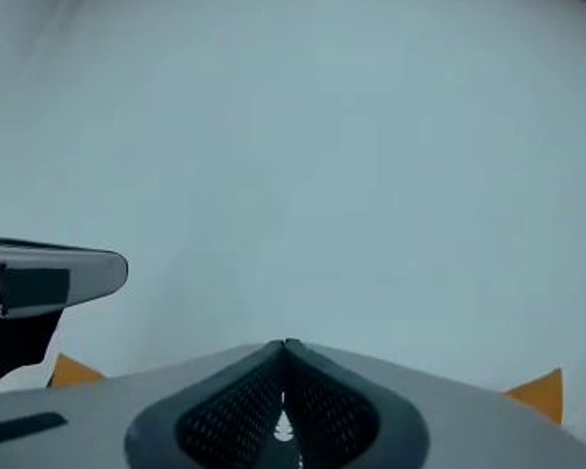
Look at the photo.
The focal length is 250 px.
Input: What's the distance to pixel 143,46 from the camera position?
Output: It's 700 millimeters away.
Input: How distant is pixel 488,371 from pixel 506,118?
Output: That's roughly 749 millimeters.
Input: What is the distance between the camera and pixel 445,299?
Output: Somewhere near 575 millimeters.
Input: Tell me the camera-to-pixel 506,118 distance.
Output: I'd say 584 millimeters.
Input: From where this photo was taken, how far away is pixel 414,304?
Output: About 582 millimeters from the camera.
